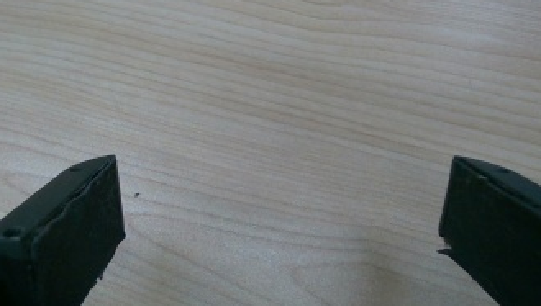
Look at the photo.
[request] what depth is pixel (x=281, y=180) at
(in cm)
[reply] 12.5 cm.
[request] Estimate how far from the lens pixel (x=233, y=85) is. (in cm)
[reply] 14.5 cm.
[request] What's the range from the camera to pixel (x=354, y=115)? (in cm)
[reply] 14.1 cm.
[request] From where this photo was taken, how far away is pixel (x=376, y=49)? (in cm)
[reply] 15.9 cm.
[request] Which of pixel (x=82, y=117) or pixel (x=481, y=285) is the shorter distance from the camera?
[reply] Pixel (x=481, y=285).
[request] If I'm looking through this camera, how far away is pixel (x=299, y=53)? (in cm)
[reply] 15.6 cm.
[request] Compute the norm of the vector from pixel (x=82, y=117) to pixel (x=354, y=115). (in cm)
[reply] 10.6 cm.
